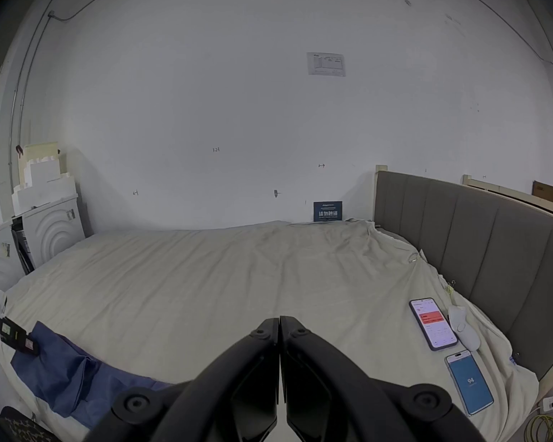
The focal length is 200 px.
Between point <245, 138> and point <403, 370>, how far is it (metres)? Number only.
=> 1.208
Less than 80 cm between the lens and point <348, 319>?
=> Yes
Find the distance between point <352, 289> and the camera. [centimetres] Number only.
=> 52.7
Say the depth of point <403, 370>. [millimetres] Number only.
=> 265
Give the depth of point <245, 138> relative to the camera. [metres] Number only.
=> 1.106
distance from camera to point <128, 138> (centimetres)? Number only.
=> 109.9
